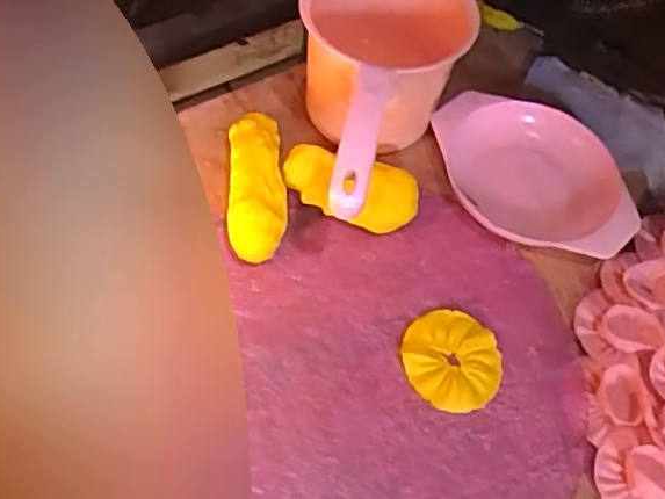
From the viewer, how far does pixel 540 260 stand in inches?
24.10

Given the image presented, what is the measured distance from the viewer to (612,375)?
55.4cm

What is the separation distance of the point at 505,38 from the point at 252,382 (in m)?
0.453

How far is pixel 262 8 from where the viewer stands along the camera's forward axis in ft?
2.686

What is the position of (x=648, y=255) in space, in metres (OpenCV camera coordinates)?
(0.266, 0.005, 0.619)

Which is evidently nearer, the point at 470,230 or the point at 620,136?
the point at 470,230

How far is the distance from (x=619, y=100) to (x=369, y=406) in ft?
1.348

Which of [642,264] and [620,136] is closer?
[642,264]

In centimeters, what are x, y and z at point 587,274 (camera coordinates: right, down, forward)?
(21.2, 2.1, 60.9)

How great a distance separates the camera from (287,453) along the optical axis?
1.662ft

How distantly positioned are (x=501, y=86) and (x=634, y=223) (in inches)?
7.37

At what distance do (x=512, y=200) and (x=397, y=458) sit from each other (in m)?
0.266

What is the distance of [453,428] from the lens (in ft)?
1.732

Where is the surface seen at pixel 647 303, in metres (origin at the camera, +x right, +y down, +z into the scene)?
(0.249, 0.043, 0.582)

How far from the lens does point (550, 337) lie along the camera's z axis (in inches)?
22.53

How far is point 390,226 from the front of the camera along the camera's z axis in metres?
0.593

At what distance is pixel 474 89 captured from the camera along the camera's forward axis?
2.188ft

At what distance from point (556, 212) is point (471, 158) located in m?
0.090

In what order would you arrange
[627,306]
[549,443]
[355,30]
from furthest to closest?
[355,30]
[627,306]
[549,443]

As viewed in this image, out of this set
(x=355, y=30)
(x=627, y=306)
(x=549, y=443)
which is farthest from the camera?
(x=355, y=30)

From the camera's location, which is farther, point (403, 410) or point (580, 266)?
point (580, 266)

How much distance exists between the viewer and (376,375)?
54.3 cm

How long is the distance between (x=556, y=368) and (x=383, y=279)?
0.149 m
